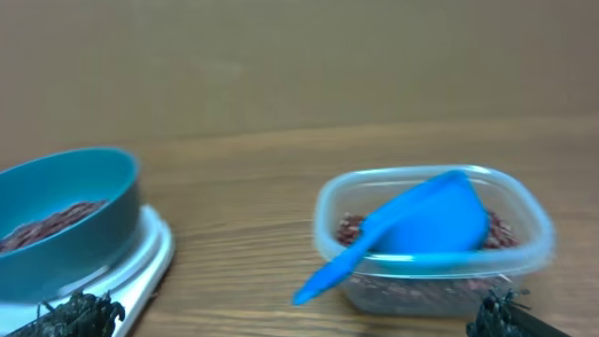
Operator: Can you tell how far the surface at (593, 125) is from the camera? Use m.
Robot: ~0.51 m
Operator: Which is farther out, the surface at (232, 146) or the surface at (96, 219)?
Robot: The surface at (232, 146)
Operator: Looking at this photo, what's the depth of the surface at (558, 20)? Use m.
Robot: ~0.51 m
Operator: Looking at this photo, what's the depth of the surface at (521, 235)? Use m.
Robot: ~0.27 m
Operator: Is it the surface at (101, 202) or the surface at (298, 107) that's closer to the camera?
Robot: The surface at (101, 202)
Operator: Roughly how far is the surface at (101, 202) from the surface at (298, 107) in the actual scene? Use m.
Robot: ~0.33 m
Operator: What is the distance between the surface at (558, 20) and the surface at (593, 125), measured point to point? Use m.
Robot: ~0.15 m
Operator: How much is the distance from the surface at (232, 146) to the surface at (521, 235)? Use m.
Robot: ~0.43 m
